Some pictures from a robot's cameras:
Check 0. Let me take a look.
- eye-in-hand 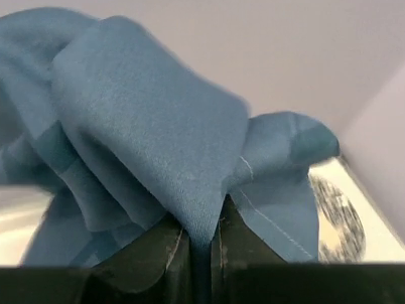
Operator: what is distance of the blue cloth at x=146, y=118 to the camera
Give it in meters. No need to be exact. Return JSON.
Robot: {"result_m": 0.12}
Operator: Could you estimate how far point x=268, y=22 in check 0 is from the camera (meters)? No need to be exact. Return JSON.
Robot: {"result_m": 0.53}
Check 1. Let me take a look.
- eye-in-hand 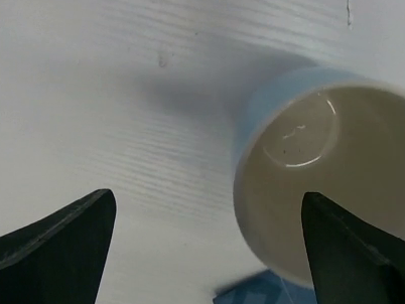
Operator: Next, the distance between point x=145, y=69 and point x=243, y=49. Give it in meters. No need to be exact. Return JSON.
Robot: {"result_m": 0.06}
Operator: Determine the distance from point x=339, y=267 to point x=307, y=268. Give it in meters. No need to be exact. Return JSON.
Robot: {"result_m": 0.05}
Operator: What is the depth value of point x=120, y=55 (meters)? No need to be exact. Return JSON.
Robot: {"result_m": 0.23}
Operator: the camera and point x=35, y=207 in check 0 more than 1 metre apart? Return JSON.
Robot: {"result": false}
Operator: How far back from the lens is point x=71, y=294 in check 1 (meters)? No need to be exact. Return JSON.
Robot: {"result_m": 0.11}
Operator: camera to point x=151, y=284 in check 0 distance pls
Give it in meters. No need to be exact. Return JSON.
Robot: {"result_m": 0.07}
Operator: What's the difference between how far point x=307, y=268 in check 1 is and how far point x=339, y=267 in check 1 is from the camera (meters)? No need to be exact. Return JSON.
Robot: {"result_m": 0.05}
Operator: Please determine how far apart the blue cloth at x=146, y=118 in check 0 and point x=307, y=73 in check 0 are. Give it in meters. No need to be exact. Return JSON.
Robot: {"result_m": 0.61}
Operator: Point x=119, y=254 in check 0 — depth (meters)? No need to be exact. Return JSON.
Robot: {"result_m": 0.09}
